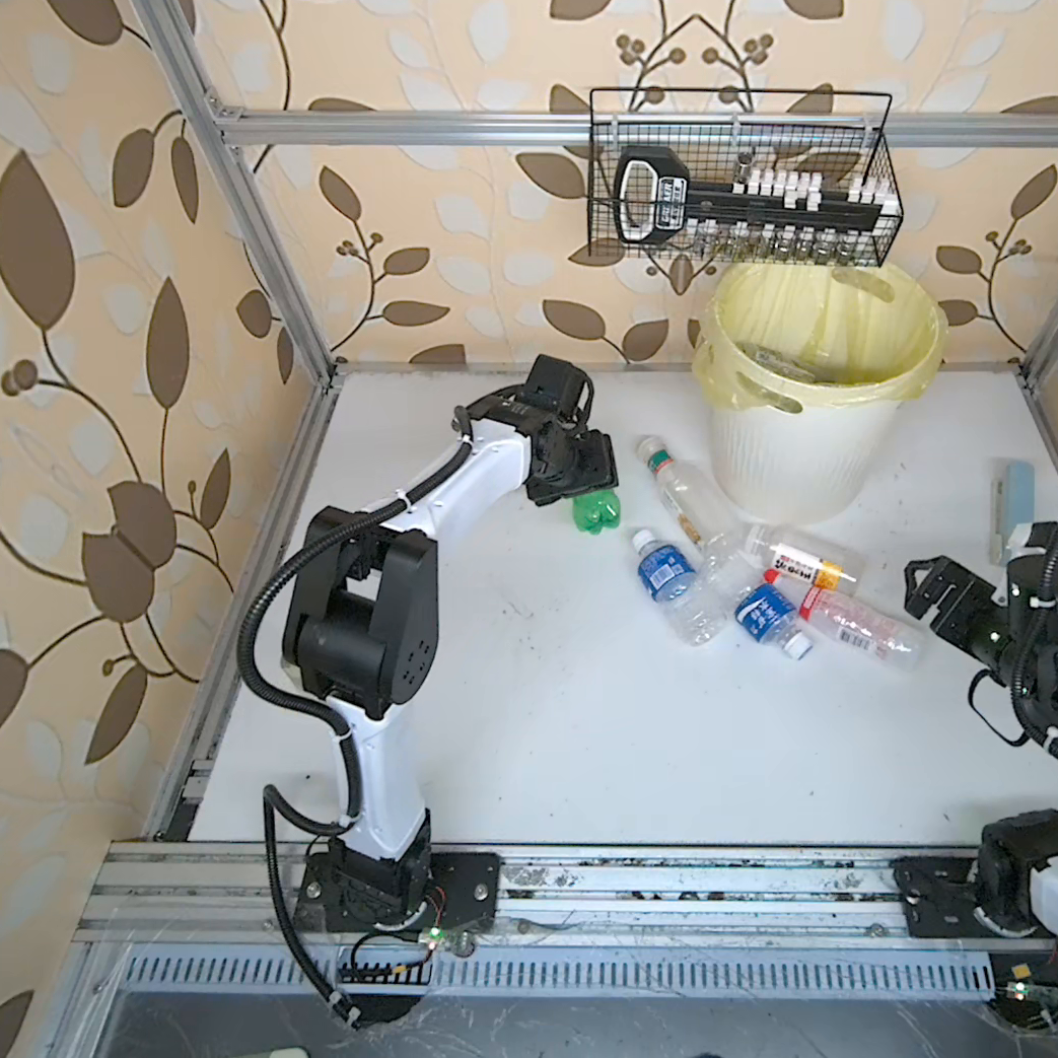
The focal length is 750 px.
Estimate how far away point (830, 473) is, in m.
0.93
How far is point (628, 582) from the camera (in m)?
0.98
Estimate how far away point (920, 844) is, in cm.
78.9
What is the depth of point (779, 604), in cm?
89.6
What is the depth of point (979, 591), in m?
0.69
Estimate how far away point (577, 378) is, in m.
0.79
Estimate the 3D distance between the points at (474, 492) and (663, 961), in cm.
49.9
